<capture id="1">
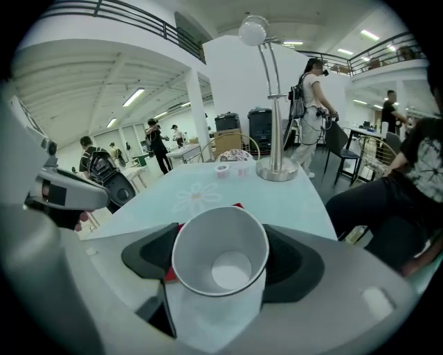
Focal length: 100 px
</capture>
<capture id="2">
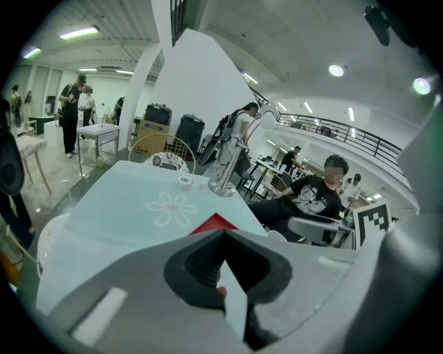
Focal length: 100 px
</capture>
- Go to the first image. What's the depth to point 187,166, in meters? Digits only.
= 0.56
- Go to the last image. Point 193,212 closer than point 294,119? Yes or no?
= yes
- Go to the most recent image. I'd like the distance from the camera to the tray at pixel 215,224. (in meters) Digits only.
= 0.31
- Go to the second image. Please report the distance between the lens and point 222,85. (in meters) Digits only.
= 2.36
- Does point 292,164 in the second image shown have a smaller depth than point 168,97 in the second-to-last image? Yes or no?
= yes
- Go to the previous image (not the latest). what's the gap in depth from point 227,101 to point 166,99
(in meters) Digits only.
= 1.02
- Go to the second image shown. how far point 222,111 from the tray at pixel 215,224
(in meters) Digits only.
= 3.21
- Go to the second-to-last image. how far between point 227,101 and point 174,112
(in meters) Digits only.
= 3.26
